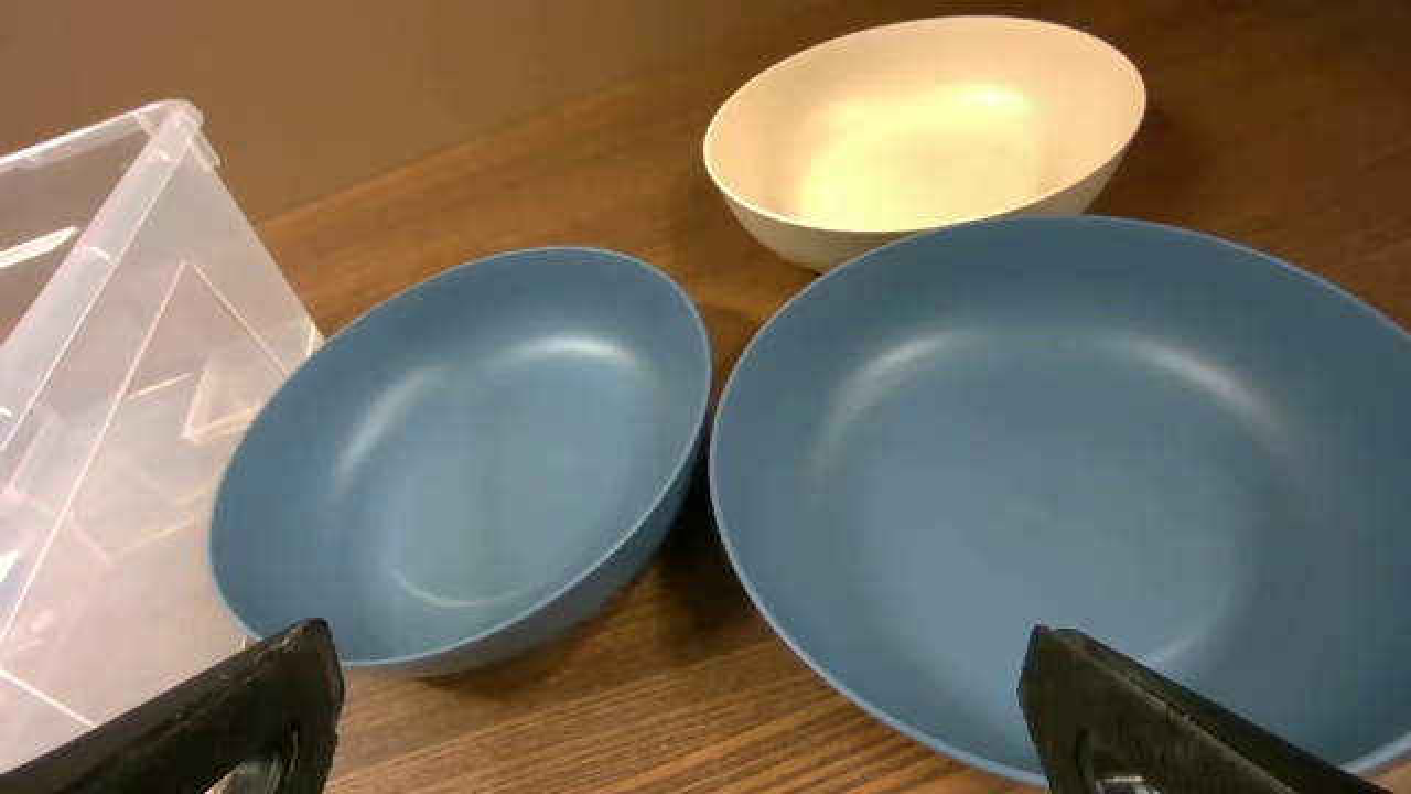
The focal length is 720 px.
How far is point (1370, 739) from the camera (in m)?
0.149
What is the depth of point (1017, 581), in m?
0.224
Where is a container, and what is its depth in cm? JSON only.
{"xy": [159, 331], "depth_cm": 27.8}
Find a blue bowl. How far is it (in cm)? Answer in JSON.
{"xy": [457, 475], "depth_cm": 31.5}
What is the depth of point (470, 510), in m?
0.299
